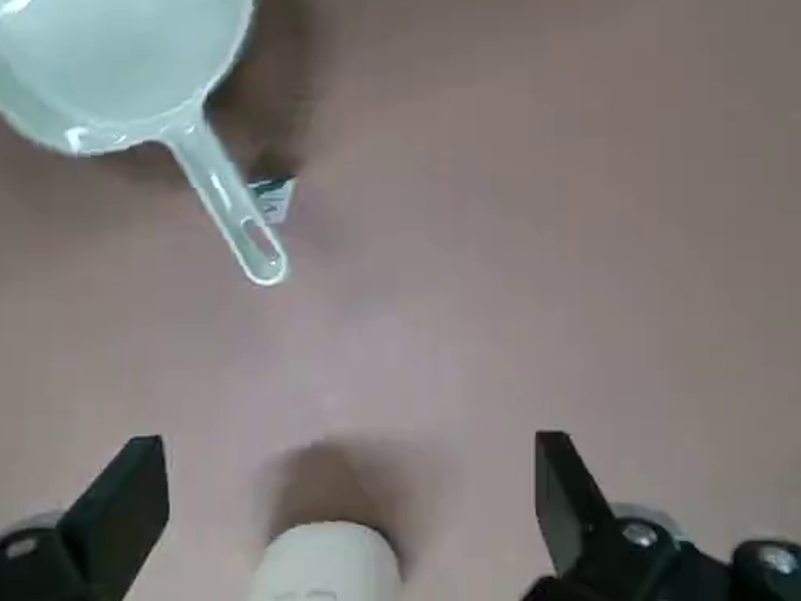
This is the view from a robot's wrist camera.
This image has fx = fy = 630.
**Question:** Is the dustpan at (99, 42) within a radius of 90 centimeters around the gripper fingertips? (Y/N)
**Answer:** Y.

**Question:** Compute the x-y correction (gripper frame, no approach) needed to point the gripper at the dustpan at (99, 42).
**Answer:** Left by 21.1 centimeters and up by 14.8 centimeters.

